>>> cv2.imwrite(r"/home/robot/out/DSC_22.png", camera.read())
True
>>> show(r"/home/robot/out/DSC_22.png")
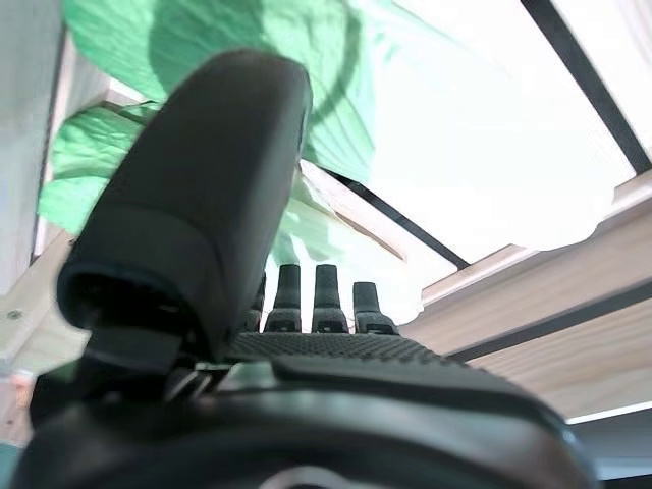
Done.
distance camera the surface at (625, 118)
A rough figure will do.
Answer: 15 centimetres
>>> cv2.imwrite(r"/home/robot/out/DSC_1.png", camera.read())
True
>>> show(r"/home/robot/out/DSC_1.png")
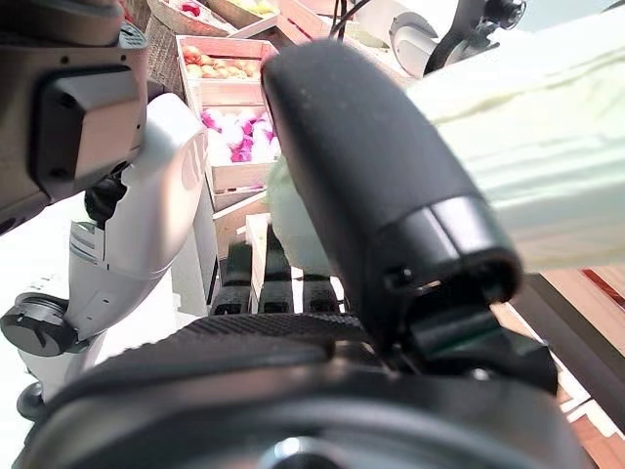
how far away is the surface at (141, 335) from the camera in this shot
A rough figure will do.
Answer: 61 centimetres
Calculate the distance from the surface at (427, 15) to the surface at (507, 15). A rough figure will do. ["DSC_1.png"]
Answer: 7 centimetres
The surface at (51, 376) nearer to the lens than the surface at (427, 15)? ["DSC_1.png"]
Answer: No
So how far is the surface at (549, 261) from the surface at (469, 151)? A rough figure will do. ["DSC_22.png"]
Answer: 11 centimetres
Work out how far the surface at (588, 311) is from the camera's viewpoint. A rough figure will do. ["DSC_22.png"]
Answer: 18 centimetres
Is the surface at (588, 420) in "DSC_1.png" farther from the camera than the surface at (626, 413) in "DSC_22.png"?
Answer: Yes
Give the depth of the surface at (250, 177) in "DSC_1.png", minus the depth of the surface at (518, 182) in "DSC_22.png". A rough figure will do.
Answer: 44 centimetres
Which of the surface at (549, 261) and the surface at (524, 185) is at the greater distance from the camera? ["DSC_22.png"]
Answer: The surface at (549, 261)
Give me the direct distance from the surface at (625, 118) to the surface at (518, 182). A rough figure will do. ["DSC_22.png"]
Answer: 5 centimetres
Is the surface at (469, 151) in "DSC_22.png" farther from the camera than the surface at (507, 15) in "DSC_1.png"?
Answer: No
